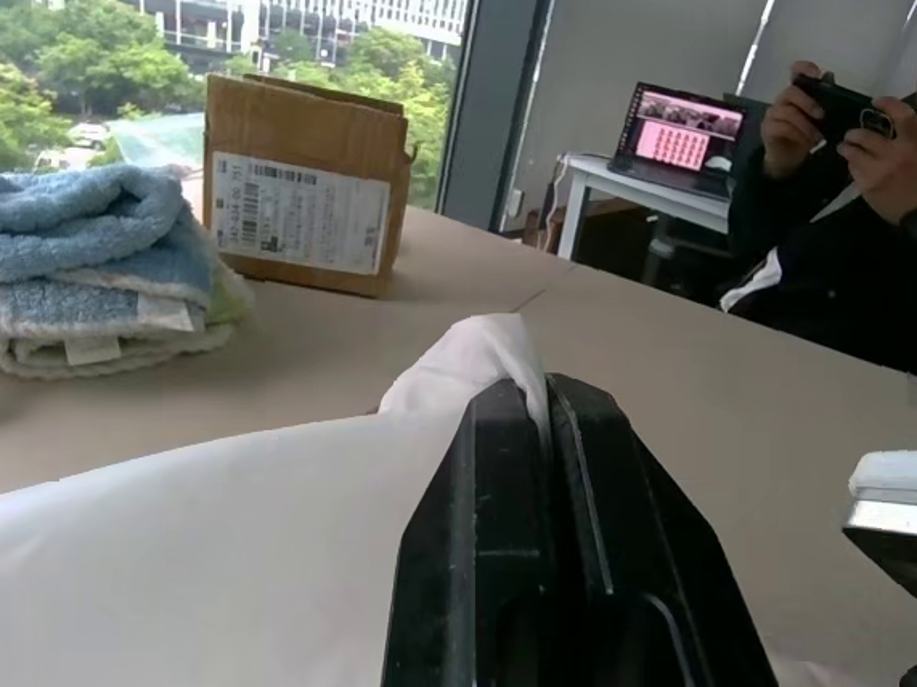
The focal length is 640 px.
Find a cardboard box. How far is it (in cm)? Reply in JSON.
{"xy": [304, 161], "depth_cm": 42.5}
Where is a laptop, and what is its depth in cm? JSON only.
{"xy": [680, 137], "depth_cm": 172.6}
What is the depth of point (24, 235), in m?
0.313
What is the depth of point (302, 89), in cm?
46.3
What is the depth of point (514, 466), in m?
0.070
